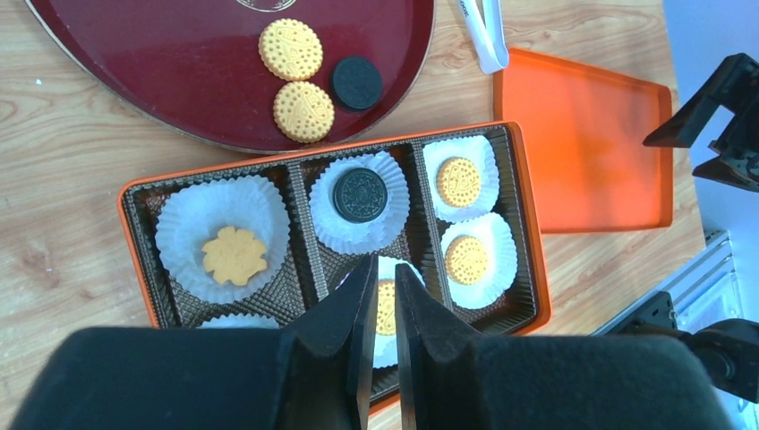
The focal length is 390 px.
Query: open gripper how much for the golden cookie at pixel (235, 251), in meters? Format: JSON
Result: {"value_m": 0.039}
Query: closest to cam between the black cookie at pixel (359, 194) and the golden cookie at pixel (235, 251)? Format: JSON
Result: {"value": "golden cookie"}
Query: How wide is the black cookie at pixel (359, 194) from the gripper's point of view, in meters? Format: JSON
Result: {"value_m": 0.046}
Query: Edge to edge, how wide is the tan cookie at pixel (304, 109), in meters? Format: JSON
Result: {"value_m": 0.048}
